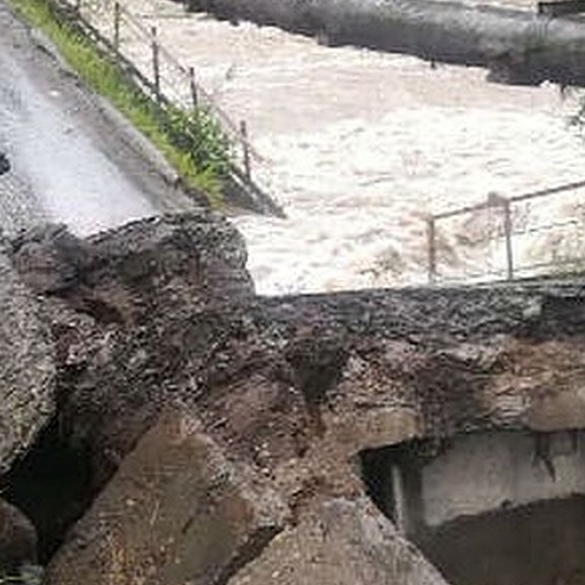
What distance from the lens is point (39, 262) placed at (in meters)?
4.11

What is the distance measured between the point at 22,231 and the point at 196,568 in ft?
5.80

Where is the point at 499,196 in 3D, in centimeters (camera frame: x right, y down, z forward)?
(196, -90, 1365)

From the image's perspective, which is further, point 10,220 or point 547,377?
point 10,220

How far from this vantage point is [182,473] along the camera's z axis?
3.24 m

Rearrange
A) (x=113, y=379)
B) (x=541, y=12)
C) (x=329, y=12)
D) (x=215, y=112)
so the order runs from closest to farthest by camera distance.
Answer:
(x=113, y=379)
(x=541, y=12)
(x=329, y=12)
(x=215, y=112)

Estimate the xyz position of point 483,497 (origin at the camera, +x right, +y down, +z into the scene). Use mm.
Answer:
(608, 653, 4586)

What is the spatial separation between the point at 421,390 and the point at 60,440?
120 centimetres

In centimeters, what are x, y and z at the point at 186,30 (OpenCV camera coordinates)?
(-155, -381, 2092)

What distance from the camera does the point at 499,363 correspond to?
441 centimetres

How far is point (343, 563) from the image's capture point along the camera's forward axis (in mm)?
2878

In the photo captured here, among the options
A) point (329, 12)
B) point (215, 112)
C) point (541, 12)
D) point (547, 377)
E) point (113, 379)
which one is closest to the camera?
point (113, 379)

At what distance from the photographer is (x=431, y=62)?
757cm

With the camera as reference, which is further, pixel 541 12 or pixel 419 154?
pixel 419 154

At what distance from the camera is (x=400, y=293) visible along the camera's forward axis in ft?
14.6

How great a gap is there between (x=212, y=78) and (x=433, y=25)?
36.9ft

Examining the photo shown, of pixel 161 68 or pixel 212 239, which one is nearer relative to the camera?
pixel 212 239

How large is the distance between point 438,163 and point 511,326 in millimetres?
11238

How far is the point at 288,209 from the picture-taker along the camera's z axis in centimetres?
1373

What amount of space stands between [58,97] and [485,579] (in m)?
9.56

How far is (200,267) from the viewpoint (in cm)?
391

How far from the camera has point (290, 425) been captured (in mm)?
3720

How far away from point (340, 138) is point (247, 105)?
1.61m
